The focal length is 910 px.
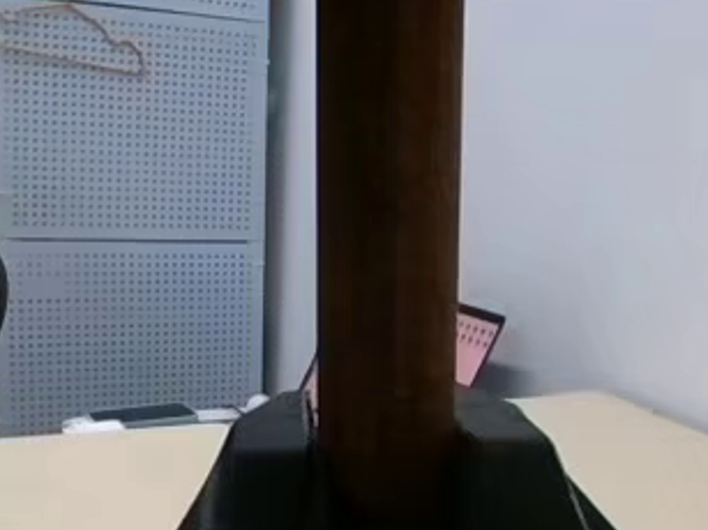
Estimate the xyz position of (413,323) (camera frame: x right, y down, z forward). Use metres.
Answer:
(0.005, 0.005, 0.077)

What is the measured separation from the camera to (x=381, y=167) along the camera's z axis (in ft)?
0.252

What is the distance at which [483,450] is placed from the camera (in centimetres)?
7.4

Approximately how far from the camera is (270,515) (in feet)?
0.216

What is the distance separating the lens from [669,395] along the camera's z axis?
0.798 m

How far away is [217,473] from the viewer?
71 millimetres

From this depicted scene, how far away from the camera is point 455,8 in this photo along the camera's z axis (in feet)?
0.267

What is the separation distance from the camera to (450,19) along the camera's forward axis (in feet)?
0.264

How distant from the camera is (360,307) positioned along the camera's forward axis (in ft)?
0.252

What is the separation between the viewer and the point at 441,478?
77 millimetres

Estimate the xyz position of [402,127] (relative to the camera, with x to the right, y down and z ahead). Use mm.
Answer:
(4, -11, 77)

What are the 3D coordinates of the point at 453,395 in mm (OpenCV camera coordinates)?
(9, 11, 80)
